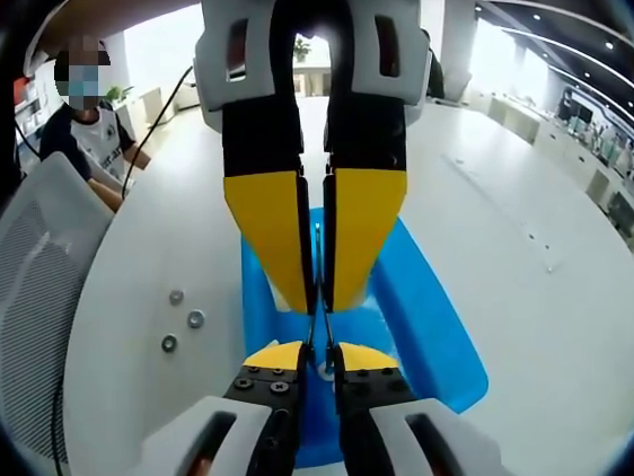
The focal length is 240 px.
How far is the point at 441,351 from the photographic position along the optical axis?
0.126 meters

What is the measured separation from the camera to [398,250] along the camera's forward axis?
0.176m

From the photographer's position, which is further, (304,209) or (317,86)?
(317,86)

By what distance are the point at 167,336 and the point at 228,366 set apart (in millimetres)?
61

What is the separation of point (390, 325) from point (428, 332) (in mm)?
33

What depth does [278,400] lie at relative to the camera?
62mm

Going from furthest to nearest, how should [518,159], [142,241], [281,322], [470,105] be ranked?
[470,105]
[518,159]
[142,241]
[281,322]

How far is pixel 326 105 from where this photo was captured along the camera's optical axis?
1.974 ft

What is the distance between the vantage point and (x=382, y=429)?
4.7 centimetres

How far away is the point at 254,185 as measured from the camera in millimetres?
62

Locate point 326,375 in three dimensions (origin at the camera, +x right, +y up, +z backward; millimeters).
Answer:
(6, -90, -139)

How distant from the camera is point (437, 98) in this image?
5.475 feet

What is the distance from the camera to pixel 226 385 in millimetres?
136

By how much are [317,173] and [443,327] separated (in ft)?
0.852

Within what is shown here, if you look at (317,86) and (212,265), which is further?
(317,86)

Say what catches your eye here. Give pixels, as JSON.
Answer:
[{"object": "tweezers", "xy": [328, 327]}]

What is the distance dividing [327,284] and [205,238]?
0.203m

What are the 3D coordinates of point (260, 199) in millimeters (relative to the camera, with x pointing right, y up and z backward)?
(-16, 11, -63)
